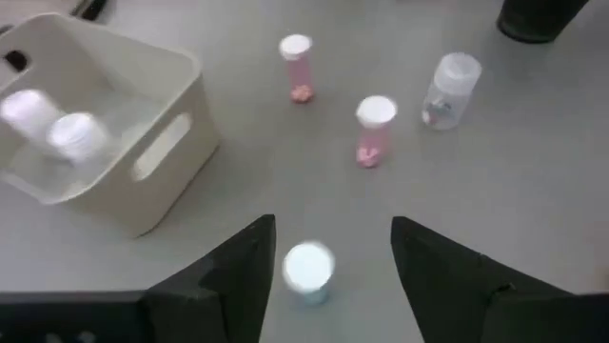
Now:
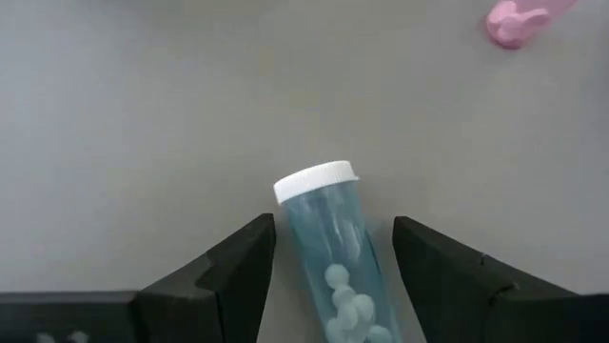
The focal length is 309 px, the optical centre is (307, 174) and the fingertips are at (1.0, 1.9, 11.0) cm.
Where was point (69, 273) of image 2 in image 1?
out of view
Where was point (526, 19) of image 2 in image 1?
[371, 157]
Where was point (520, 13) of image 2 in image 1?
[368, 155]
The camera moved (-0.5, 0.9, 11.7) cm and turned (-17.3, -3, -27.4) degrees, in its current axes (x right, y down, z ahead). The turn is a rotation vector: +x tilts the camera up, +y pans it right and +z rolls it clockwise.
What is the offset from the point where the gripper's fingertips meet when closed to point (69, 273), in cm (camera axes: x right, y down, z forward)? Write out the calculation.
Match in image 1: out of view, so can't triangulate
Estimated depth ≈ 10.3 cm
Right of the camera = (x - centre x) * depth / focal length = (69 - 307) * 10.3 / 309 = -7.9 cm
Down from the camera = (y - centre y) * depth / focal length = (273 - 174) * 10.3 / 309 = 3.3 cm
Offset = (right, down, depth) - fingertips = (-7.9, 3.3, 10.3) - (1.0, 1.9, 11.0) = (-8.9, 1.4, -0.7) cm
Between the fingers? no
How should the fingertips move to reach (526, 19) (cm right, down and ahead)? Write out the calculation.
Match in image 1: (371, 157)
Lens distortion: small
Without the rotation = (371, 157) rotated by (17.3, 3, 27.4) degrees = (415, 100)
Shift in x = 415 - 526 = -111 px
Pixels from centre = 415 - 307 = 108 px
Depth = (focal length * move right - pixels from centre * move ahead) / shift = (309 * (-0.5) - 108 * 11.7) / (-111) = (-154.5 - 1263.6) / (-111) = -1418.1 / (-111) = 12.8 cm
Right of the camera = (x - centre x) * depth / focal length = (526 - 307) * 12.8 / 309 = 9.1 cm
Down from the camera = (y - centre y) * depth / focal length = (19 - 174) * 12.8 / 309 = -6.4 cm
Offset = (right, down, depth) - fingertips = (9.1, -6.4, 12.8) - (1.0, 1.9, 11.0) = (8.1, -8.3, 1.8) cm
Between the fingers? no
